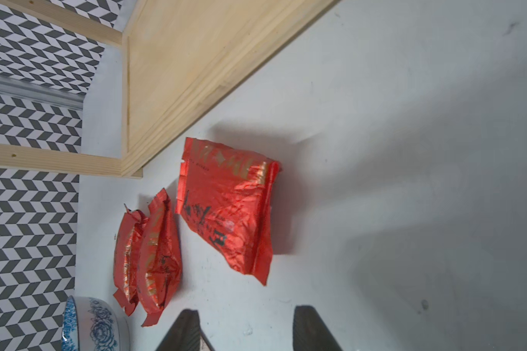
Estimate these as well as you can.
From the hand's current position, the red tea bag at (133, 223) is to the left.
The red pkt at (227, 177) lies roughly 5.8 cm from the fingertips.
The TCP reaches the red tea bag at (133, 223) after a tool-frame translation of 9.1 cm left, 6.6 cm down and 13.4 cm forward.
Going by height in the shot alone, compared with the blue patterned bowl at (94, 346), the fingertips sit higher.
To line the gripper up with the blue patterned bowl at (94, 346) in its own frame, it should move 13.0 cm left and 16.8 cm down.
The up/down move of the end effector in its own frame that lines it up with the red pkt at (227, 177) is 2.6 cm up.
